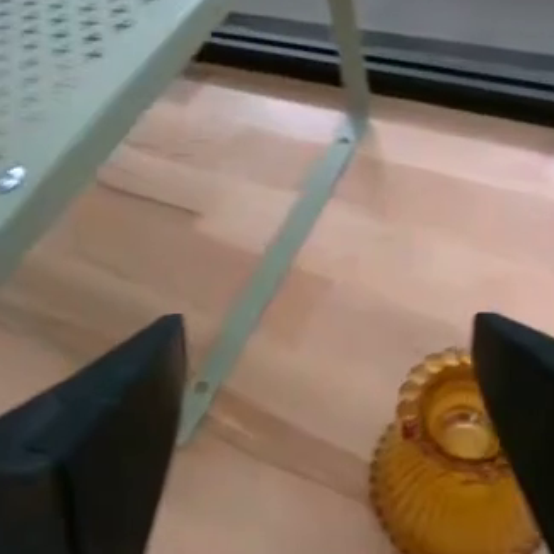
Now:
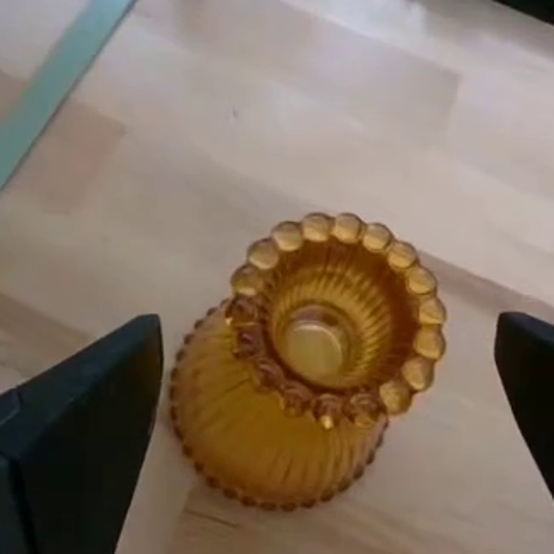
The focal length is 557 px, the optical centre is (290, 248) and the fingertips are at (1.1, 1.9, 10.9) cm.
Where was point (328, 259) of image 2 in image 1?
[465, 377]
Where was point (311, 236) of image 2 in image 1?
[449, 362]
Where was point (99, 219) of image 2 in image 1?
[317, 350]
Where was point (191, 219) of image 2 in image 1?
[380, 347]
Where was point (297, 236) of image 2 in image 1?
[440, 362]
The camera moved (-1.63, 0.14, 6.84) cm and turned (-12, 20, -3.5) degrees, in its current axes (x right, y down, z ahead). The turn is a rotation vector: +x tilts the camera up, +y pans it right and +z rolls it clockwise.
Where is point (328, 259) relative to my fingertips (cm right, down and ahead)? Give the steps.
In image 1: (465, 377)
Lens distortion: small
Without the rotation = (465, 377) rotated by (12, -20, 3.5) degrees = (259, 258)
Disparity in x = 259 - 328 = -69 px
Pixels from centre = 259 - 290 = -31 px
Depth = (focal length * move right - pixels from centre * move ahead) / disparity = (557 * (-1.63) - (-31) * 6.84) / (-69) = (-907.91 - (-212.04)) / (-69) = -695.87 / (-69) = 10.1 cm
Right of the camera = (x - centre x) * depth / focal length = (328 - 290) * 10.1 / 557 = 0.7 cm
Down from the camera = (y - centre y) * depth / focal length = (259 - 248) * 10.1 / 557 = 0.2 cm
From the fingertips = (right, down, depth) - fingertips = (0.7, 0.2, 10.1) - (1.1, 1.9, 10.9) = (-0.4, -1.7, -0.8) cm
Would closing now pinch that exact spot? no
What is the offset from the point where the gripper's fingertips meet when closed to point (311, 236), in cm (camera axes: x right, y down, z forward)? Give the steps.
In image 1: (449, 362)
Lens distortion: small
Without the rotation = (449, 362) rotated by (12, -20, 3.5) degrees = (245, 244)
Disparity in x = 245 - 311 = -66 px
Pixels from centre = 245 - 290 = -45 px
Depth = (focal length * move right - pixels from centre * move ahead) / disparity = (557 * (-1.63) - (-45) * 6.84) / (-66) = (-907.91 - (-307.8)) / (-66) = -600.11 / (-66) = 9.1 cm
Right of the camera = (x - centre x) * depth / focal length = (311 - 290) * 9.1 / 557 = 0.3 cm
Down from the camera = (y - centre y) * depth / focal length = (236 - 248) * 9.1 / 557 = -0.2 cm
From the fingertips = (right, down, depth) - fingertips = (0.3, -0.2, 9.1) - (1.1, 1.9, 10.9) = (-0.8, -2.1, -1.8) cm
Would closing now pinch that exact spot? no
